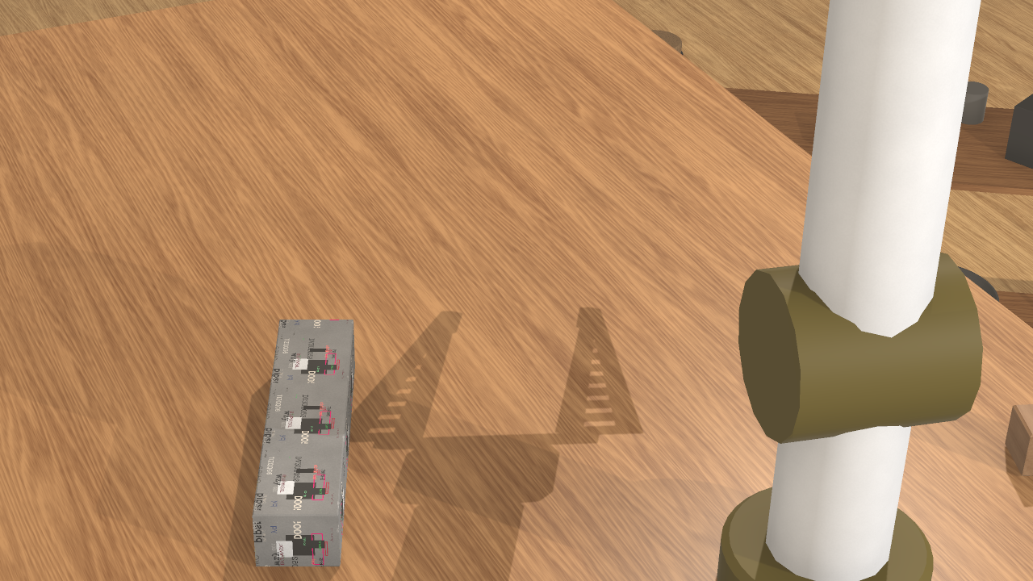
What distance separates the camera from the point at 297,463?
40.33 inches

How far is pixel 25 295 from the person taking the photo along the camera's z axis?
4.033 ft

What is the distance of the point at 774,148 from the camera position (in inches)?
56.23

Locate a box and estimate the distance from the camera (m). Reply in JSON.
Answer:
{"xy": [306, 445], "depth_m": 1.038}

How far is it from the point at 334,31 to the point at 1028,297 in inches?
61.32

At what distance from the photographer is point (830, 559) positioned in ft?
3.100

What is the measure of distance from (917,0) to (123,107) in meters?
0.834

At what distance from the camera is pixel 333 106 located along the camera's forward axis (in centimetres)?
147.2

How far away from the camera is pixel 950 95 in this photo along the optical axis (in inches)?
31.96

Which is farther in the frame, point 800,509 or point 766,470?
point 766,470

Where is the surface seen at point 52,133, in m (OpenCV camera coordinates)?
(-0.359, -0.121, 1.422)

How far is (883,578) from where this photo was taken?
3.141 ft

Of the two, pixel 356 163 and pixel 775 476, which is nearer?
pixel 775 476

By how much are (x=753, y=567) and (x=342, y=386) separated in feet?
0.895

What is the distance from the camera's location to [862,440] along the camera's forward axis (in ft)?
2.965

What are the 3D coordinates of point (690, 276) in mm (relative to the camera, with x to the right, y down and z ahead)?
(120, -10, 1268)

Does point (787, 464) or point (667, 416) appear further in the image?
point (667, 416)

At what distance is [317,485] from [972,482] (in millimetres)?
385
